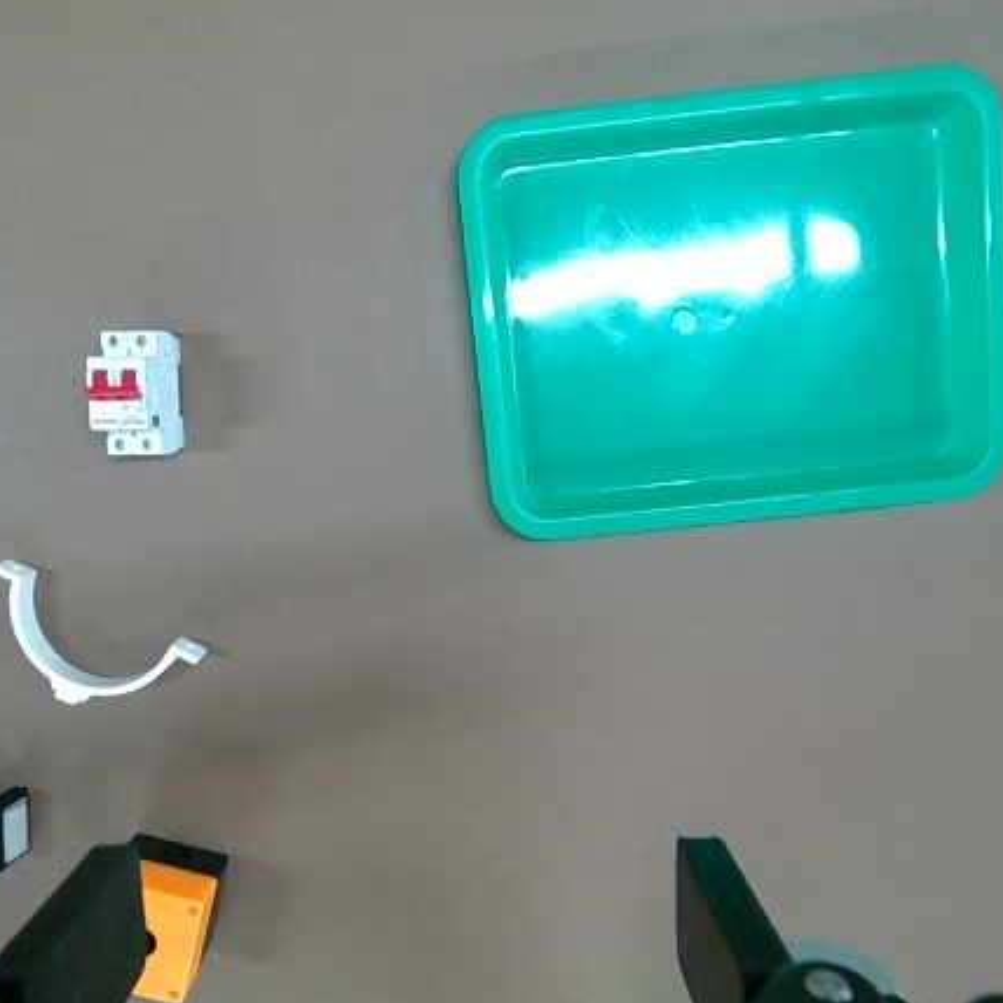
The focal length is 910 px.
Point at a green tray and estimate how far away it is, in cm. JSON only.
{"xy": [741, 294], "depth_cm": 59.1}
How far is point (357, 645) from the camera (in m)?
0.637
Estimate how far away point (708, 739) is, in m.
0.639
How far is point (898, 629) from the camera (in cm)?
62.2
